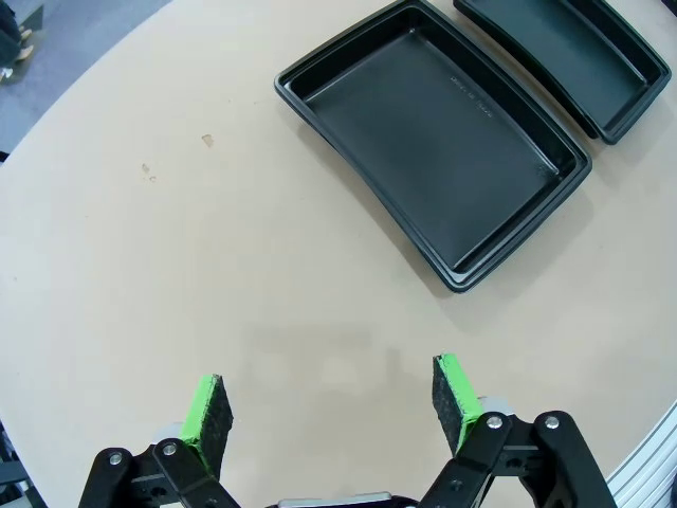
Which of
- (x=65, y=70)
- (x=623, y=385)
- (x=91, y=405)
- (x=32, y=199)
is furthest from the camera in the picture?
(x=65, y=70)

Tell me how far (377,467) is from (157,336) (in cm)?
18.1

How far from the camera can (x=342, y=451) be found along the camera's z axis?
0.23 meters

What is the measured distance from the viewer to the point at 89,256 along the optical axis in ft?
0.89

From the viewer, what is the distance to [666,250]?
228 mm

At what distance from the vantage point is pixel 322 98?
268mm

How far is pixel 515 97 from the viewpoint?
23.4 cm

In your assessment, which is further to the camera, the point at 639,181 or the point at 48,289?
the point at 48,289

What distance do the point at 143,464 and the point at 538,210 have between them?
24.2 centimetres

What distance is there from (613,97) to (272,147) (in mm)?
290

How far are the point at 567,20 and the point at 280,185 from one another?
12.06 inches

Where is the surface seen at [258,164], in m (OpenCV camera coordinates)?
(-0.056, -0.068, 0.268)

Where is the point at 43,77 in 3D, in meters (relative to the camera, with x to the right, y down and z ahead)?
(-1.545, -0.956, 1.433)

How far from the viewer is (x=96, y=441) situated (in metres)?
0.25

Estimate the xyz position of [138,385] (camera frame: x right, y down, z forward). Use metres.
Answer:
(-0.150, 0.096, 0.253)

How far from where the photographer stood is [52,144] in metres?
0.30

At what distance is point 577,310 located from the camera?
0.757ft

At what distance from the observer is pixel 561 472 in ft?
0.24

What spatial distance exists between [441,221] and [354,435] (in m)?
0.15

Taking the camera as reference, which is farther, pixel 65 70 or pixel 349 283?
pixel 65 70

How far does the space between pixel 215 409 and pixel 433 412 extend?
159 millimetres

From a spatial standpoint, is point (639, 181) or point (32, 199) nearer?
point (639, 181)

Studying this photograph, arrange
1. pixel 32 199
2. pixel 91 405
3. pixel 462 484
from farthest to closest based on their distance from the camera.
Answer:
pixel 32 199 → pixel 91 405 → pixel 462 484
